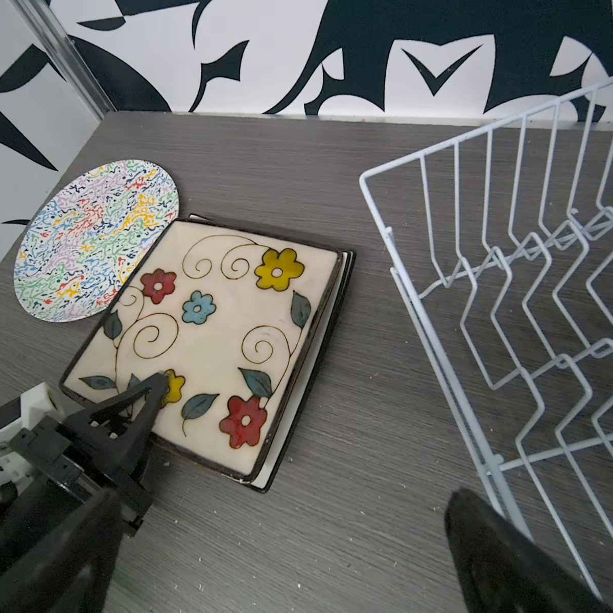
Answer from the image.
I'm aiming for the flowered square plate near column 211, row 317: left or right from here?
Left
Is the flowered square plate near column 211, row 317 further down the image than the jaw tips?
No
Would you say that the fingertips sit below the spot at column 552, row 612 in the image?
No
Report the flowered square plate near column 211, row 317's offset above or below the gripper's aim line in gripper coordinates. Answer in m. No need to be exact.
0.07 m down
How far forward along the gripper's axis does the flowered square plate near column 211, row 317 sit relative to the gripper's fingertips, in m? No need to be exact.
Around 0.24 m
